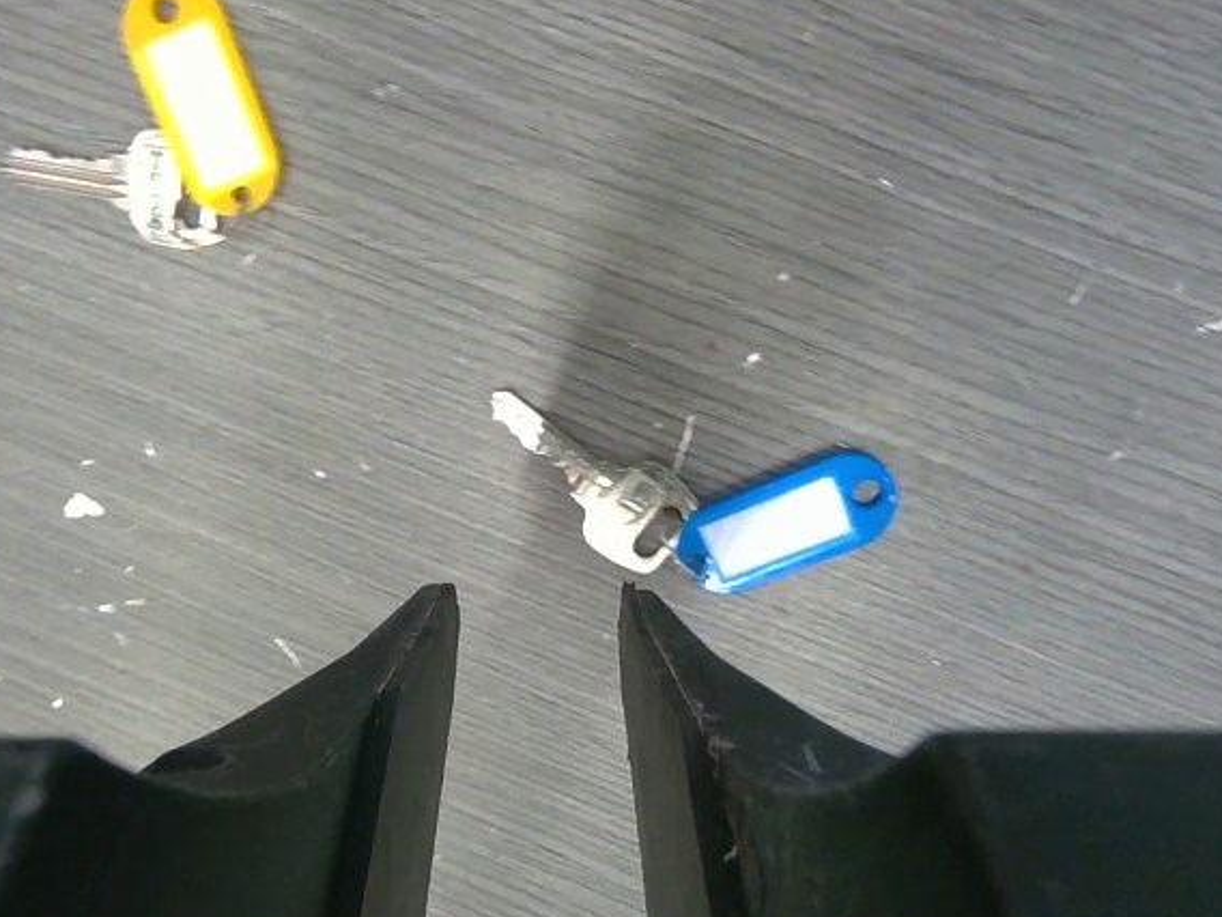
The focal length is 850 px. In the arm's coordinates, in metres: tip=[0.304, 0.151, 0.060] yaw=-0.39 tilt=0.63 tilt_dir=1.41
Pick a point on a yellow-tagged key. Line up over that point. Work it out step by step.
Yellow-tagged key: pixel (179, 37)
Where the gripper would land: (572, 529)
Offset right in the picture ≈ -0.081 m
Offset up in the picture ≈ 0.104 m
Picture right, in the arm's axes = (cos(yaw), sin(yaw)) = (cos(-0.39), sin(-0.39)) = (0.925, -0.380)
Picture up, in the arm's axes = (-sin(yaw), cos(yaw)) = (0.380, 0.925)
Move = offset right × picture right + offset up × picture up = -0.081 × (0.925, -0.380) + 0.104 × (0.380, 0.925) = (-0.035, 0.127) m
Target = tip + move = (0.304, 0.151) + (-0.035, 0.127) = (0.269, 0.278) m
Length of the move = √((-0.035)² + 0.127²) = 0.132 m
Lined up already (within 0.02 m)? 0.132 ≥ 0.02, so no
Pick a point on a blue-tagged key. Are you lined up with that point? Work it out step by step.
Blue-tagged key: pixel (829, 506)
Where the gripper would land: (572, 529)
Offset right in the picture ≈ 0.055 m
Offset up in the picture ≈ 0.010 m
Picture right, in the arm's axes = (cos(yaw), sin(yaw)) = (cos(-0.39), sin(-0.39)) = (0.925, -0.380)
Picture up, in the arm's axes = (-sin(yaw), cos(yaw)) = (0.380, 0.925)
Move = offset right × picture right + offset up × picture up = 0.055 × (0.925, -0.380) + 0.010 × (0.380, 0.925) = (0.055, -0.012) m
Target = tip + move = (0.304, 0.151) + (0.055, -0.012) = (0.359, 0.139) m
Length of the move = √(0.055² + (-0.012)²) = 0.056 m
Lined up (within 0.02 m)? 0.056 ≥ 0.02, so no
